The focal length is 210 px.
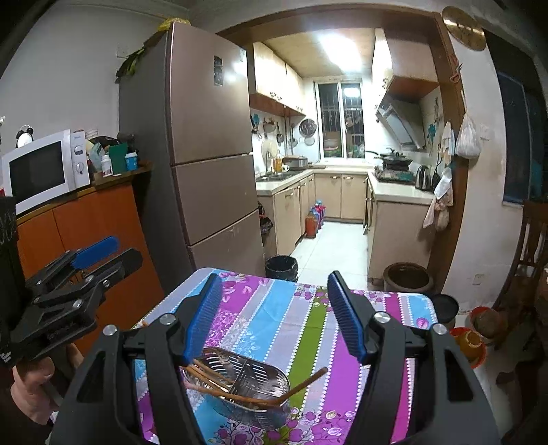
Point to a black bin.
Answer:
(281, 267)

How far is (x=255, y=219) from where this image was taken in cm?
129.0

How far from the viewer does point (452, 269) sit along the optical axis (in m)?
1.001

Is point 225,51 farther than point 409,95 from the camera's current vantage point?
No

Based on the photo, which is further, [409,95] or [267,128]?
[267,128]

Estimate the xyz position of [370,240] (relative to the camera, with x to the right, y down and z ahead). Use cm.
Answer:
(87.1, 12.5, 178.4)

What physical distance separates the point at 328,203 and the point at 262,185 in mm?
1394

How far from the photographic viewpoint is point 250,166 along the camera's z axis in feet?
3.855

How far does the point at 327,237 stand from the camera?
2.612 meters

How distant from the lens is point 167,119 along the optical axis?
2.236 ft

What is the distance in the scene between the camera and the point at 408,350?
0.197 feet

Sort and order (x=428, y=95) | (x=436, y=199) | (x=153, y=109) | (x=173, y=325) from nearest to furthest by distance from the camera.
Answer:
(x=173, y=325)
(x=153, y=109)
(x=436, y=199)
(x=428, y=95)

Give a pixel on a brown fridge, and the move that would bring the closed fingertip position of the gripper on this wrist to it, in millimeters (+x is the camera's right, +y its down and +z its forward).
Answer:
(212, 154), offset (-286, -366, 767)

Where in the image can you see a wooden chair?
[527,257]

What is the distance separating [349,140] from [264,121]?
1.440m

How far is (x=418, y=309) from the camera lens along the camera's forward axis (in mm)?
432

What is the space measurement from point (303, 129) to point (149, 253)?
2.914 metres

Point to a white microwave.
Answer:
(45, 168)

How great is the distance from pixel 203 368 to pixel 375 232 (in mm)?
1475

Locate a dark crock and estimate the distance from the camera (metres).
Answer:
(406,277), 1.333 metres

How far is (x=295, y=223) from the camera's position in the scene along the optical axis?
227.6 centimetres

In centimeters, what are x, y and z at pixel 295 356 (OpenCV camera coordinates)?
(4.2, 26.9, 37.6)

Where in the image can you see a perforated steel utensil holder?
(240, 390)
